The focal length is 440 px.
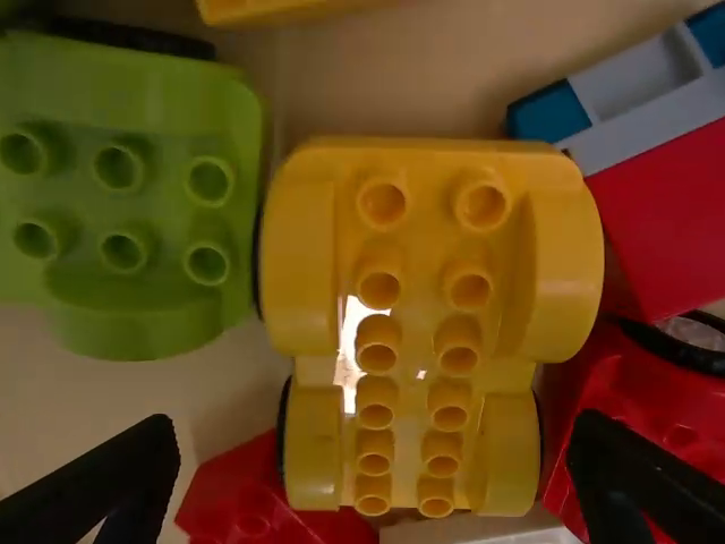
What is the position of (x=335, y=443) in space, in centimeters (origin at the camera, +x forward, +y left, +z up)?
(9.8, 0.8, -3.7)

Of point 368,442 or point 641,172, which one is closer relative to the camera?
point 641,172

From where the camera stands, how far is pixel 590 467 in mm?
86

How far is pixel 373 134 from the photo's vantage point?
0.099 m

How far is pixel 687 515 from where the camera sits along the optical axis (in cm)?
6.1

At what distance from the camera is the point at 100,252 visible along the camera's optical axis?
3.32 inches

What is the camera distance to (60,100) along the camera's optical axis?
0.072 m

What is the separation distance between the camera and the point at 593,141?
81mm

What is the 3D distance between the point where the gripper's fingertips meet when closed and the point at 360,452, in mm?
11

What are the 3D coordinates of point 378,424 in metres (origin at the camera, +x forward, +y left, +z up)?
(0.099, -0.001, -0.033)

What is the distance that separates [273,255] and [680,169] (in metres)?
0.074

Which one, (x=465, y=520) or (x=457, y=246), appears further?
(x=465, y=520)

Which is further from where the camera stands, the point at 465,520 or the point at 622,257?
the point at 465,520

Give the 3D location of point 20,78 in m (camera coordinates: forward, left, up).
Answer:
(0.072, 0.057, 0.032)

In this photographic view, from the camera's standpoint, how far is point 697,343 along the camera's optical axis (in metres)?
0.108

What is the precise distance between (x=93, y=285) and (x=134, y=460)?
0.035 metres

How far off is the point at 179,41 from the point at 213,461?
11.7 centimetres

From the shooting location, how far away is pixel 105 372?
0.419 feet

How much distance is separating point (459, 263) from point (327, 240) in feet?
0.081

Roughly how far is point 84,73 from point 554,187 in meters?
0.080

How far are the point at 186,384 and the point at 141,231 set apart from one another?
6.0 centimetres

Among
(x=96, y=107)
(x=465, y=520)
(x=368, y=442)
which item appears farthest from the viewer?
(x=465, y=520)

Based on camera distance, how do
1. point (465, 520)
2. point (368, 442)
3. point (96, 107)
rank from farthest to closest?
point (465, 520), point (368, 442), point (96, 107)

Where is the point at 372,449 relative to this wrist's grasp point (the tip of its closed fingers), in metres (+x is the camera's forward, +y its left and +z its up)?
(0.007, 0.001, -0.006)

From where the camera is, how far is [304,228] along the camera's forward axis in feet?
0.245

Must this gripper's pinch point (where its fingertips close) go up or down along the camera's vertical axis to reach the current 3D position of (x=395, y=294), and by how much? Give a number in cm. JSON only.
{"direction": "up", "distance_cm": 3.1}

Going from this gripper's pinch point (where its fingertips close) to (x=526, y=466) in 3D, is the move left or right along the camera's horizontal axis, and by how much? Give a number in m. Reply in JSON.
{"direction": "right", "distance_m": 0.033}
